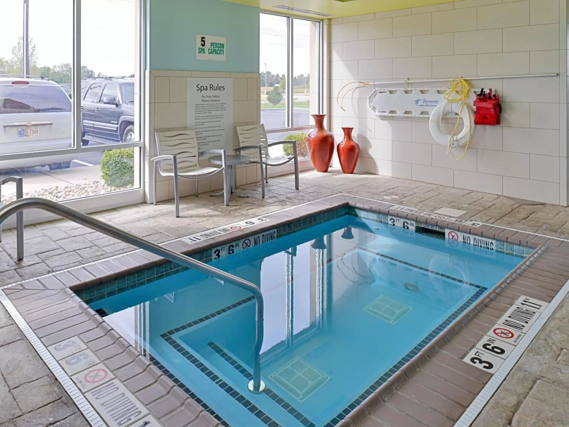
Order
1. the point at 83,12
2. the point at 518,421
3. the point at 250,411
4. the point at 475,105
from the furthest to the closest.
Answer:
the point at 475,105 > the point at 83,12 > the point at 250,411 > the point at 518,421

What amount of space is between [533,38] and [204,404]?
203 inches

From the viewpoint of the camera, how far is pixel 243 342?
2.81 metres

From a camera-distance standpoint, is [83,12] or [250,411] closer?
[250,411]

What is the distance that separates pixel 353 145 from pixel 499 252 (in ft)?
10.5

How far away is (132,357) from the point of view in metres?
2.28

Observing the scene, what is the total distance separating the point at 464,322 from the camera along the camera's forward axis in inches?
105

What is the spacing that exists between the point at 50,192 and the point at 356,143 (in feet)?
13.6

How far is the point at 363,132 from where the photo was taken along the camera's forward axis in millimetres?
7170

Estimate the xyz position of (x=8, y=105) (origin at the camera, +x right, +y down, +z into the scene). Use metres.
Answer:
(-2.43, -0.95, 4.20)

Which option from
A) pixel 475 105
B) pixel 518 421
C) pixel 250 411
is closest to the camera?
pixel 518 421

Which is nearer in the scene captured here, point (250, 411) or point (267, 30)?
point (250, 411)

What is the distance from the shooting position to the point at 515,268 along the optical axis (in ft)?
11.3

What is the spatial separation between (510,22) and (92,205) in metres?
4.93

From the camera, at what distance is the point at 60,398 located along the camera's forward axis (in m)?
1.97

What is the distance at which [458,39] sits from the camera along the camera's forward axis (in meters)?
5.91

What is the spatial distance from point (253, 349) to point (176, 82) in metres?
3.51

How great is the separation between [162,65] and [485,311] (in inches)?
157

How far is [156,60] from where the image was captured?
16.6ft

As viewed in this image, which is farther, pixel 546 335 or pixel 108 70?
pixel 108 70

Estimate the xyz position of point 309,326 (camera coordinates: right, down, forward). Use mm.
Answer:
(152, 704, 3017)

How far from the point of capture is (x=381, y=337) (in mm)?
2881

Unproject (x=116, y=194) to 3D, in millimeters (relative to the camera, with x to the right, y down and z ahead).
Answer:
(-1770, -201, 5056)
